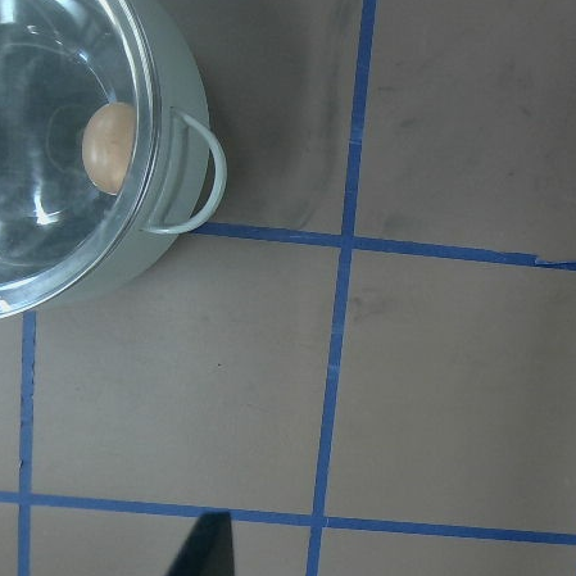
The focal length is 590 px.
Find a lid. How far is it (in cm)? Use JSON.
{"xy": [41, 60], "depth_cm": 40.5}
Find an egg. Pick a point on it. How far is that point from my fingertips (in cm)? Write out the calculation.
Where the fingertips would meet: at (409, 520), depth ≈ 16.0 cm
Egg: at (109, 135), depth ≈ 38.1 cm
Ahead = object depth - fingertip depth = 38.1 - 16.0 = 22.1 cm
Right of the fingertips ≈ -17.8 cm
Down from the fingertips ≈ -16.4 cm
Straight-line distance = √(ahead² + right² + down²) = √(22.1² + (-17.8)² + (-16.4)²) = 32.8 cm
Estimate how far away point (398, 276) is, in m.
0.48
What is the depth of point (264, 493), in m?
0.50
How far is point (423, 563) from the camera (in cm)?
51.6
